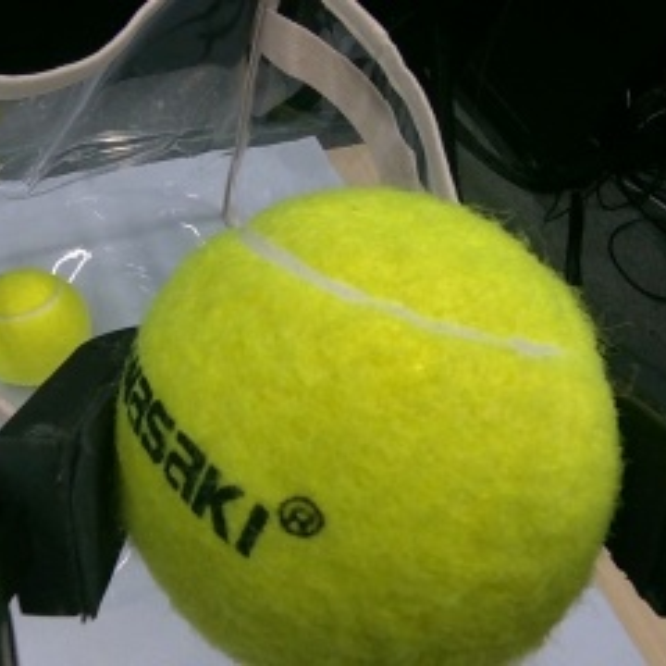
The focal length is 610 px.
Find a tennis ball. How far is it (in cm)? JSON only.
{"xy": [367, 437], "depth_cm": 5.9}
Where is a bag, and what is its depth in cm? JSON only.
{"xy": [242, 126], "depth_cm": 38.6}
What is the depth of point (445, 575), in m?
0.058
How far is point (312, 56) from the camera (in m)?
0.314
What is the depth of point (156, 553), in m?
0.072
